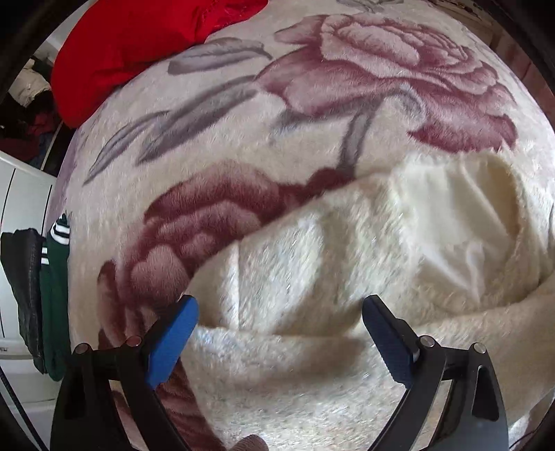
[INFO] more distant of point (x=395, y=340) / point (x=323, y=322): point (x=323, y=322)
[INFO] more distant of point (x=407, y=149) / point (x=307, y=76): point (x=307, y=76)
[INFO] more distant of point (x=344, y=299) / point (x=172, y=101): point (x=172, y=101)
